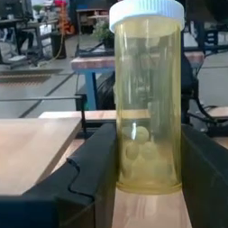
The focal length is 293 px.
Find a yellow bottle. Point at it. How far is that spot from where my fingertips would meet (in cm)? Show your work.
Where the fingertips would meet: at (152, 138), depth ≈ 11.0 cm
Yellow bottle: at (145, 99), depth ≈ 10.2 cm
Ahead = object depth - fingertip depth = 10.2 - 11.0 = -0.8 cm
Right of the fingertips ≈ -0.3 cm
Down from the fingertips ≈ -1.5 cm
Distance = √(ahead² + right² + down²) = √((-0.8)² + (-0.3)² + (-1.5)²) = 1.7 cm
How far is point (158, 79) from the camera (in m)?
0.10
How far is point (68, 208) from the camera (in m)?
0.04
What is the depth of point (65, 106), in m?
3.23
